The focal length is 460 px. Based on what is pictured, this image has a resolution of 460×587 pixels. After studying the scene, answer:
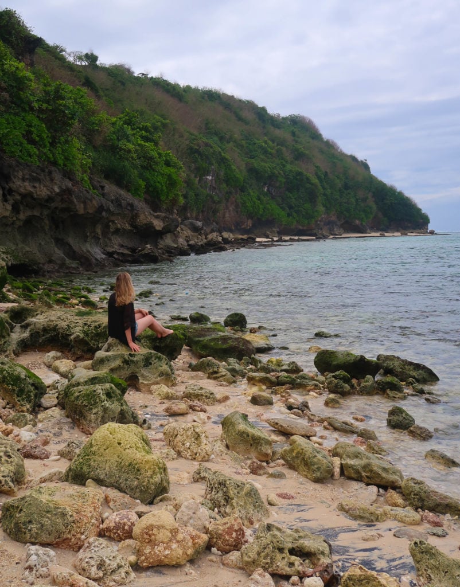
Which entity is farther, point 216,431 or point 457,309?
point 457,309

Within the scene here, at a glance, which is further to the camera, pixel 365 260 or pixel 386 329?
pixel 365 260

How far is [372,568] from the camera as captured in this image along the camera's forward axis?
9.24 ft

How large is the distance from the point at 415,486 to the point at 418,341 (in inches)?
295

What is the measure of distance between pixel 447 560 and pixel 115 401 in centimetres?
319

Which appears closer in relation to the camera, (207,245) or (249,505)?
(249,505)

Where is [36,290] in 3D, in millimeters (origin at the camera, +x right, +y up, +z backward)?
(-7218, 118, -17203)

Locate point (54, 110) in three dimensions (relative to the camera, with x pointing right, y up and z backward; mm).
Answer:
(-10059, 10520, -26484)

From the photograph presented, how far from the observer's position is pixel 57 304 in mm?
13414

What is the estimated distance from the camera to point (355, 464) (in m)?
4.38

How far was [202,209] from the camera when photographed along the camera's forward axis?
71188 mm

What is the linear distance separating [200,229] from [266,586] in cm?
5430

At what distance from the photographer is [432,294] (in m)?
18.1

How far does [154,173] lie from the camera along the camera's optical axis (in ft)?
149

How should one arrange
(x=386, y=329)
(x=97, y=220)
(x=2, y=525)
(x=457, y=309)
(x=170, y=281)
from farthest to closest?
(x=97, y=220), (x=170, y=281), (x=457, y=309), (x=386, y=329), (x=2, y=525)

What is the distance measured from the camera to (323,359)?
28.4 feet

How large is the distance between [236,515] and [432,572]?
120 cm

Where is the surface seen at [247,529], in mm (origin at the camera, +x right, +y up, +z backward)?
(113, -1526, -2975)

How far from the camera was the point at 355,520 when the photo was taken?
138 inches

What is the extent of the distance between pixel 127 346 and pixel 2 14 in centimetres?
3461

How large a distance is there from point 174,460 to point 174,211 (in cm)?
4653

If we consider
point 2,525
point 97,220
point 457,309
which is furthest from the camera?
point 97,220

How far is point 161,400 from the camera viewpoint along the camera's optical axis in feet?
20.5
